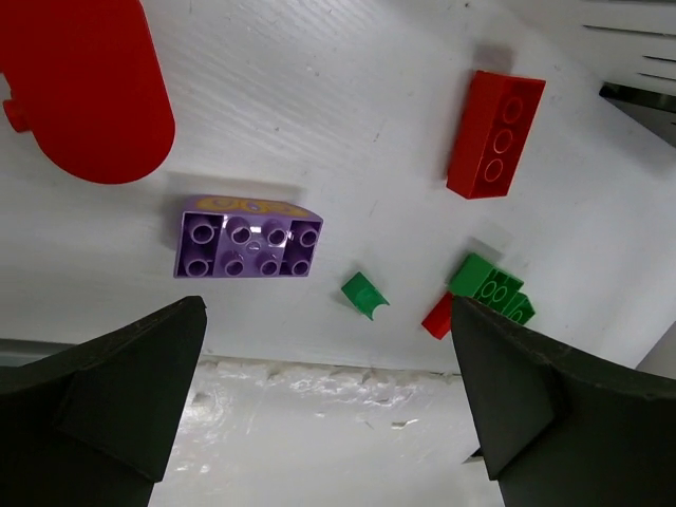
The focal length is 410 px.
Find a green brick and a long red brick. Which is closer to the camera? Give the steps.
Green brick: at (491, 285), depth ≈ 28.6 cm
Long red brick: at (494, 134), depth ≈ 21.4 cm
Comparison: 21.4 < 28.6
Answer: long red brick
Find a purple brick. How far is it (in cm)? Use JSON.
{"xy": [246, 238], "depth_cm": 17.4}
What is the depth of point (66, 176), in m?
0.15
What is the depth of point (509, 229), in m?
0.29
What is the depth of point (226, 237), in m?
0.17
